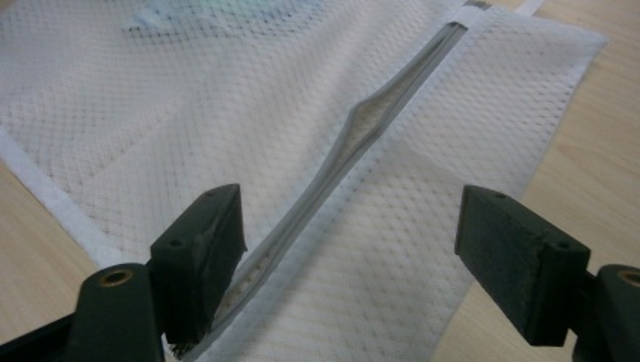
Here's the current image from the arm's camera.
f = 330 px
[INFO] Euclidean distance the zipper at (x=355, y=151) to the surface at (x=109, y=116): 15 centimeters.
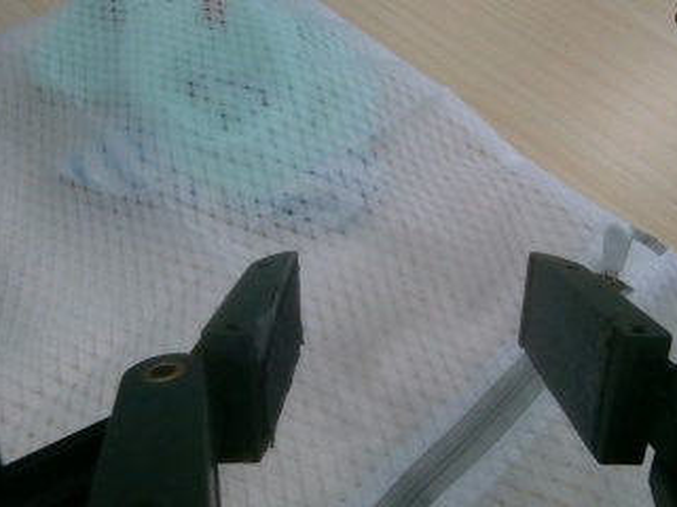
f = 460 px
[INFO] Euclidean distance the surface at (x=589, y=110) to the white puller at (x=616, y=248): 9 centimeters.
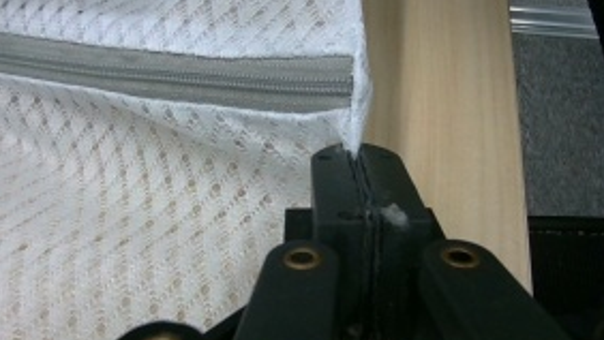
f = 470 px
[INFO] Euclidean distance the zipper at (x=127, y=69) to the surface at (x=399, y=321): 11 centimeters.
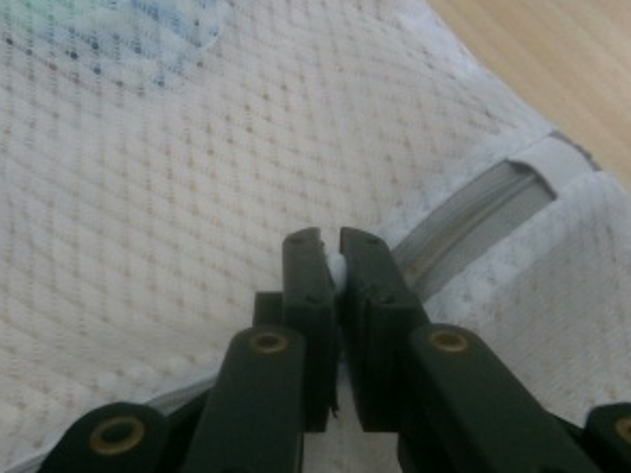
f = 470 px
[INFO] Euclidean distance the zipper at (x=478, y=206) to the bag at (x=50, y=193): 12 centimeters.
